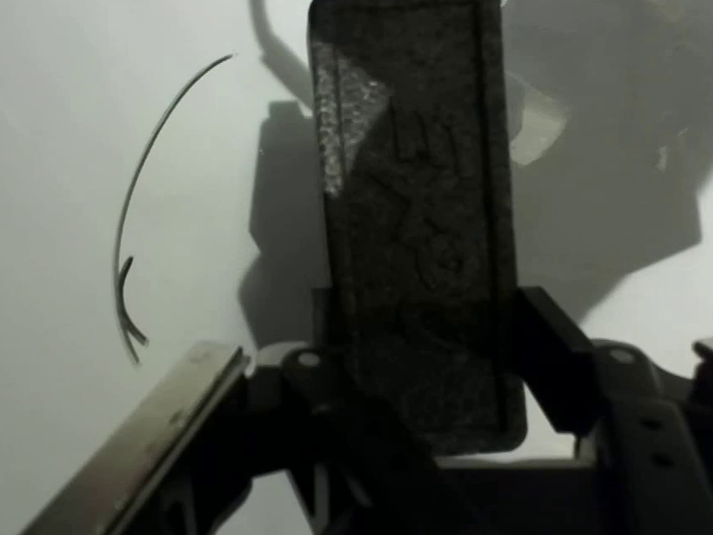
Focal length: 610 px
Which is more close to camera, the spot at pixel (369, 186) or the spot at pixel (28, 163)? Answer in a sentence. In this photo, of the spot at pixel (369, 186) and the spot at pixel (28, 163), the one closer to the camera is the spot at pixel (369, 186).
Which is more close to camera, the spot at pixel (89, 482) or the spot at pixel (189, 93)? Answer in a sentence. In this photo, of the spot at pixel (89, 482) and the spot at pixel (189, 93), the one closer to the camera is the spot at pixel (89, 482).
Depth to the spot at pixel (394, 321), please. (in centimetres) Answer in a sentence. From the lens, the spot at pixel (394, 321) is about 15.7 cm away.
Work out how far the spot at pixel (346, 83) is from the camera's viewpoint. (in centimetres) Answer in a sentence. The distance from the camera to the spot at pixel (346, 83) is 15.2 cm.
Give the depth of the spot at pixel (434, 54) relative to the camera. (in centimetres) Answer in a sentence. The camera's distance to the spot at pixel (434, 54) comes out to 15.3 cm.
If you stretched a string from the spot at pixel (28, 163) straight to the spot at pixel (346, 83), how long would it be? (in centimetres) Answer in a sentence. As the crow flies, the spot at pixel (28, 163) to the spot at pixel (346, 83) is 16.8 cm.
